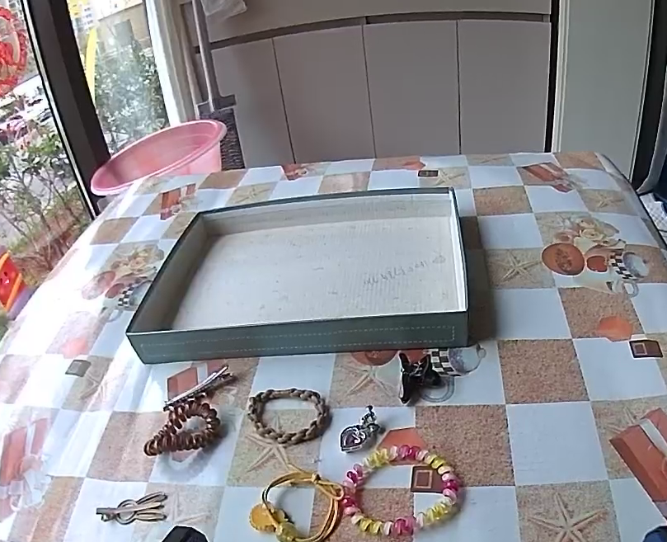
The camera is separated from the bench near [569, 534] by 24cm.
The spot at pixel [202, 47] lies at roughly 152cm from the camera.
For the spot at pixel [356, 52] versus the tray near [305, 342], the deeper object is the spot at pixel [356, 52].
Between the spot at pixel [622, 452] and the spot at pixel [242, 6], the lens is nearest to the spot at pixel [622, 452].
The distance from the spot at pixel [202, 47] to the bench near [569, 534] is 167cm.
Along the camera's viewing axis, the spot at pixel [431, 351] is 38cm out.
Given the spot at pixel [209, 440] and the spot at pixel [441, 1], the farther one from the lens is the spot at pixel [441, 1].
